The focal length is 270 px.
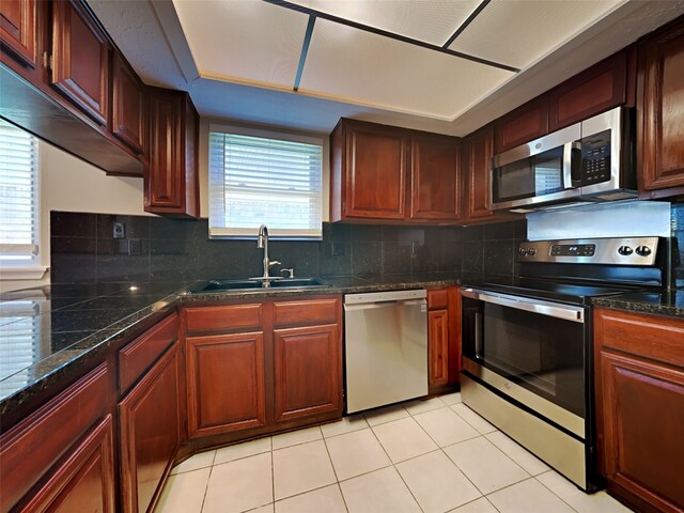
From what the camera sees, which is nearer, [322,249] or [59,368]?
[59,368]

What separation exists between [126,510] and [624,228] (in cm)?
266

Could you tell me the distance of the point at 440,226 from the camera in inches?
106

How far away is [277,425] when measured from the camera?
166 centimetres

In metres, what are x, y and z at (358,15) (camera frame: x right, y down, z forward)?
(0.07, -1.04, 1.16)

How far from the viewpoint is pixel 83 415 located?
71cm

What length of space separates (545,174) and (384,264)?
136 cm

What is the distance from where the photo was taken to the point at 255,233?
7.04 feet

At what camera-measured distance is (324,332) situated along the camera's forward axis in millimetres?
1728

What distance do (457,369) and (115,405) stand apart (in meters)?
2.09

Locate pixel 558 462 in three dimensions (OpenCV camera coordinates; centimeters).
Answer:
(110, 104, 136)

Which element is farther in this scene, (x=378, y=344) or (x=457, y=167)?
(x=457, y=167)

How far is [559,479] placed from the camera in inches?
52.4

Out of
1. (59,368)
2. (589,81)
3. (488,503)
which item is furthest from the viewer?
(589,81)

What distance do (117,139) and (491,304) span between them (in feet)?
7.80

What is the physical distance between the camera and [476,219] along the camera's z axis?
228 cm

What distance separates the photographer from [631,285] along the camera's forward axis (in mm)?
1500

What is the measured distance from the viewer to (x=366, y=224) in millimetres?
2467

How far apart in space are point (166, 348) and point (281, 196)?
1.39m

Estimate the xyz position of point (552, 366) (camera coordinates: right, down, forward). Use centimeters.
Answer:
(111, 58, 142)

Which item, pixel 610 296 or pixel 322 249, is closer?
pixel 610 296

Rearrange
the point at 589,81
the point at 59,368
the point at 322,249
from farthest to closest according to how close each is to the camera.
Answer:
the point at 322,249, the point at 589,81, the point at 59,368

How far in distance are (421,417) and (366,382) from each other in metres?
0.47
